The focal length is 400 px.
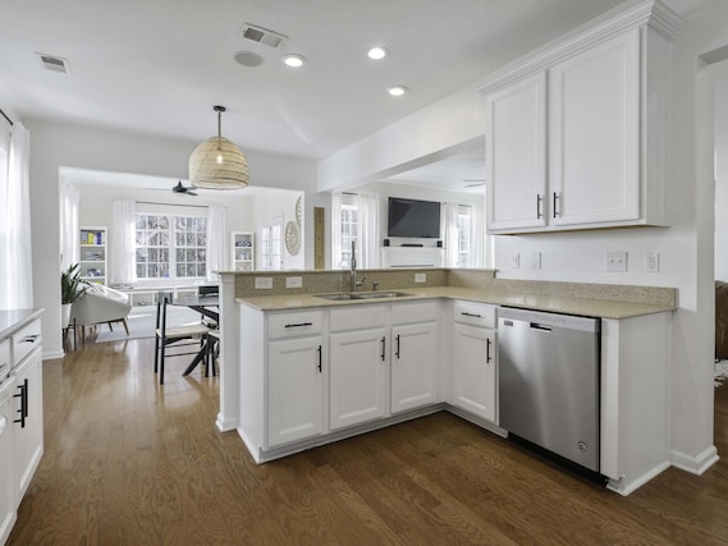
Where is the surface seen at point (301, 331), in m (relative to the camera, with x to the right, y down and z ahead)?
(-0.36, 0.34, 2.31)

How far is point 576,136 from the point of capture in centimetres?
226

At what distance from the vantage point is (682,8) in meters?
2.07

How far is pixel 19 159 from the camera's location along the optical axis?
3.98 m

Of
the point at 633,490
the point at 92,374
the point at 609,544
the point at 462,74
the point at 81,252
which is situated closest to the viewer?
the point at 609,544

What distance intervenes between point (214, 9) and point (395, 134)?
237cm

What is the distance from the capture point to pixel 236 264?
978 centimetres

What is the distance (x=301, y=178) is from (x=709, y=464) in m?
5.42

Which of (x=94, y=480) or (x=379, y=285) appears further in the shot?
(x=379, y=285)

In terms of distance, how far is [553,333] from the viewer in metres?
2.10

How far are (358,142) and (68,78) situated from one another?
2969 mm

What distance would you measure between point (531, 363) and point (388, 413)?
3.21 ft

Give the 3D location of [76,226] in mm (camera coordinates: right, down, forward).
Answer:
(-5264, -843, 7443)

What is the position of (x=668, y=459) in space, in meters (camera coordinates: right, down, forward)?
(1.68, 1.03, 2.17)

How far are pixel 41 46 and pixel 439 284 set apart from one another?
3.53 meters

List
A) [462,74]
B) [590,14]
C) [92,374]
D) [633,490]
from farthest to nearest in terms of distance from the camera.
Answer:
[92,374], [462,74], [590,14], [633,490]

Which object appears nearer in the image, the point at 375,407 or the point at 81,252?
the point at 375,407

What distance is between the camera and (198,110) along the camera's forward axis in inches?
160

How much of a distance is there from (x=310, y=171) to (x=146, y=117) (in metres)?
2.39

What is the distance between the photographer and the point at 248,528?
1721 mm

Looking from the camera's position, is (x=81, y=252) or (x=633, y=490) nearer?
(x=633, y=490)

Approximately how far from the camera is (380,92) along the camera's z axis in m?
3.63

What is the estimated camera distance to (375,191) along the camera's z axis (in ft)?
23.7
